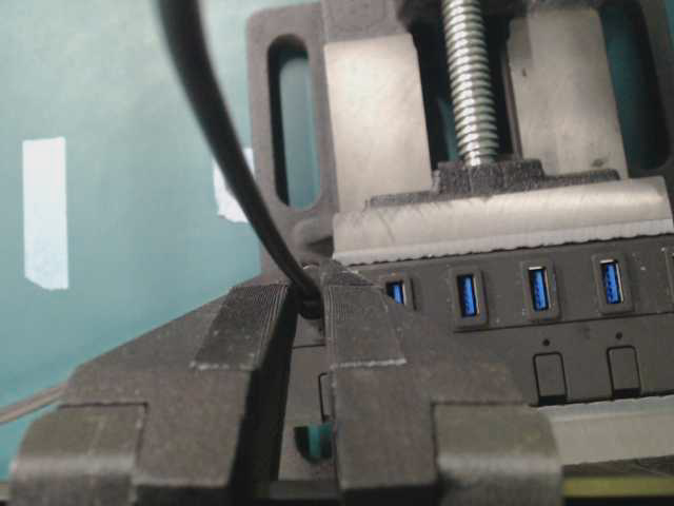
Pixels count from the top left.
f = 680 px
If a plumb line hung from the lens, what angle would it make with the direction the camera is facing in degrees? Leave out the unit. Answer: 12
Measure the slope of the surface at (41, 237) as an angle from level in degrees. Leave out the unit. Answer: 0
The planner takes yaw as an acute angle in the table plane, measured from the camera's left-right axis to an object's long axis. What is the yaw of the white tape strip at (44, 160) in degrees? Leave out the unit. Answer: 86
